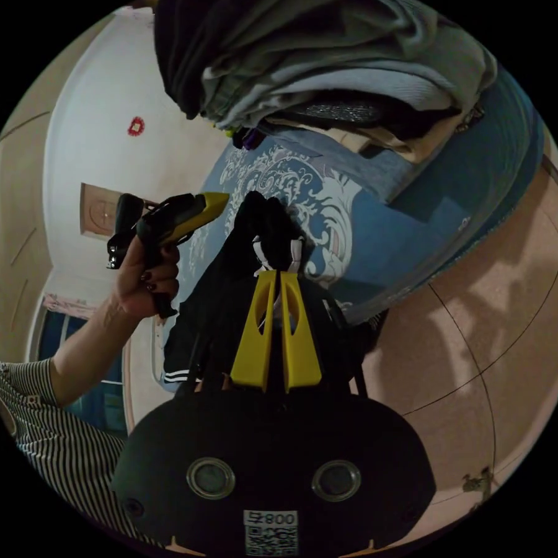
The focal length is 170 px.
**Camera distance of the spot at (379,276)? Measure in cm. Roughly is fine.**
34 centimetres.

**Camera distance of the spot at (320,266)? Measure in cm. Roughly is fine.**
42 centimetres.

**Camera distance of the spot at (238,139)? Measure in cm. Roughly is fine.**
76 centimetres.

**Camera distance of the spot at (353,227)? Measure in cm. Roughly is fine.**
36 centimetres.

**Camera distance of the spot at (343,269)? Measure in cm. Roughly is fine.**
38 centimetres.

